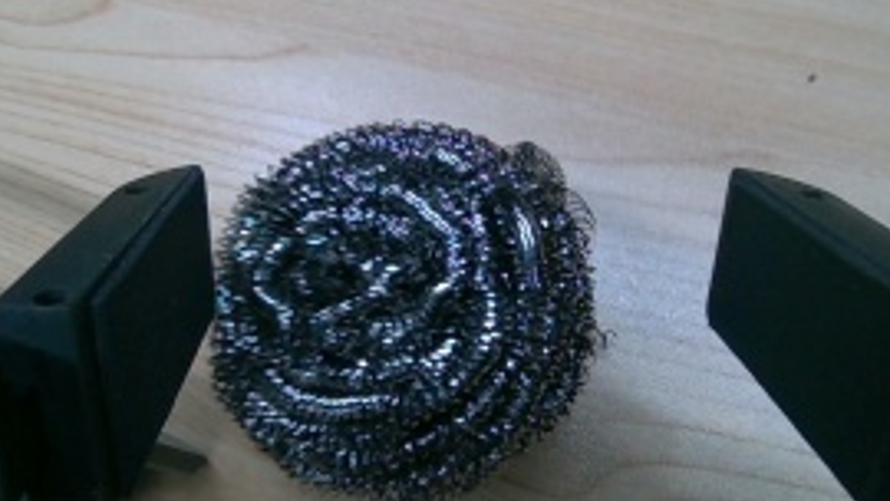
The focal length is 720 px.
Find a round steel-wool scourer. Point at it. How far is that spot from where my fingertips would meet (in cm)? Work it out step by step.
Where the fingertips would meet: at (460, 229), depth ≈ 11.2 cm
Round steel-wool scourer: at (400, 308), depth ≈ 10.6 cm
Ahead = object depth - fingertip depth = 10.6 - 11.2 = -0.6 cm
Right of the fingertips ≈ -0.9 cm
Down from the fingertips ≈ 1.1 cm
Distance = sqrt(ahead^2 + right^2 + down^2) = sqrt((-0.6)^2 + (-0.9)^2 + 1.1^2) = 1.5 cm
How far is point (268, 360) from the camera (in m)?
0.109
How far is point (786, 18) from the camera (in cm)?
16.8
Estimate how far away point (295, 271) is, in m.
0.112
